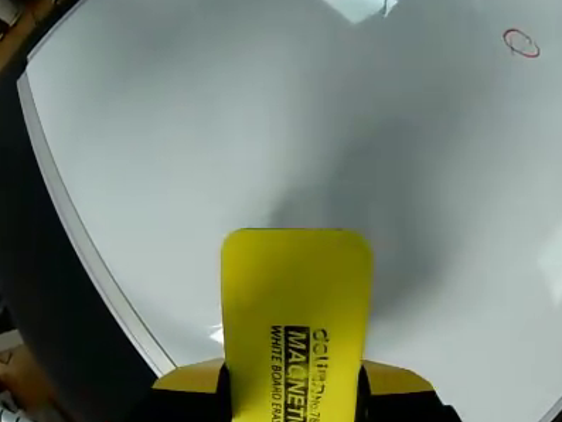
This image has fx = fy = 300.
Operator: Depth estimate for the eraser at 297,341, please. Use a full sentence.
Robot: In camera coordinates, the eraser at 297,341 has a depth of 0.085m.
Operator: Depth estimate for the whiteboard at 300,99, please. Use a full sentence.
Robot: In camera coordinates, the whiteboard at 300,99 has a depth of 0.165m.
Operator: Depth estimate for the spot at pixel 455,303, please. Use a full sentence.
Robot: In camera coordinates, the spot at pixel 455,303 has a depth of 0.146m.
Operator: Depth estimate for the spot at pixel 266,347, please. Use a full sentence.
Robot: In camera coordinates, the spot at pixel 266,347 has a depth of 0.086m.
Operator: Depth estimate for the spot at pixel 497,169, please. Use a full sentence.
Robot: In camera coordinates, the spot at pixel 497,169 has a depth of 0.149m.
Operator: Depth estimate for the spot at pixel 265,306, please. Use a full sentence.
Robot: In camera coordinates, the spot at pixel 265,306 has a depth of 0.087m.
